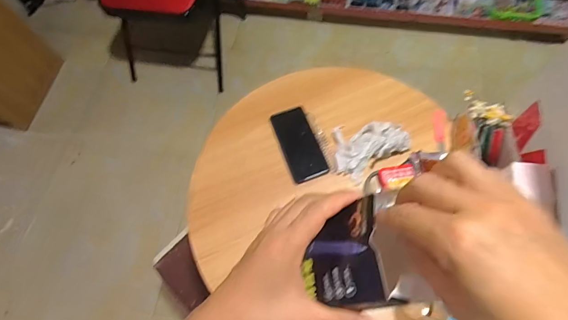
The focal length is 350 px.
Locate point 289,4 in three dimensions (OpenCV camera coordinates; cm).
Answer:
(2.6, -76.1, 170.1)

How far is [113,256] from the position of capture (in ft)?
4.615

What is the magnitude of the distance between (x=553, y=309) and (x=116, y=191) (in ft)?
5.217

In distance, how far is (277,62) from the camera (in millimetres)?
1692

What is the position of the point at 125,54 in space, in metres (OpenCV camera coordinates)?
(-0.724, -0.484, 1.639)

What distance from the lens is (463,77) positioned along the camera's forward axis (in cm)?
156.6

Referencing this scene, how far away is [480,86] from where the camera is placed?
1.526 meters

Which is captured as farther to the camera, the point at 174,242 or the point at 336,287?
the point at 174,242

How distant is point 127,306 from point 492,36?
1.838m

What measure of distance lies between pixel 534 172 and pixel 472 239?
0.389 meters

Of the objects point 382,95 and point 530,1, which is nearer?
point 382,95

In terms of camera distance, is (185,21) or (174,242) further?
(185,21)

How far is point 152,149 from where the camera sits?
1540mm

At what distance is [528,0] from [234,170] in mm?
1527

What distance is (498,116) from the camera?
0.631 m

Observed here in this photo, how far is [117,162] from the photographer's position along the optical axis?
1.504 metres

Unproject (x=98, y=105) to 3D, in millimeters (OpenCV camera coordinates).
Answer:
(-743, -219, 1449)

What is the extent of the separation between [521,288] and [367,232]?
10.7 centimetres

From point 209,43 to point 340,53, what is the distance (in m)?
0.646

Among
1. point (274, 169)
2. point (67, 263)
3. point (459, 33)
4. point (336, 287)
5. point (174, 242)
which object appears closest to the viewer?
point (336, 287)

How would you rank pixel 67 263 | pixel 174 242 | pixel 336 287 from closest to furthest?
pixel 336 287
pixel 174 242
pixel 67 263

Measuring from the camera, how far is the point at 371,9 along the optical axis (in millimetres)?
1602

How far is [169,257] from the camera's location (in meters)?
0.959
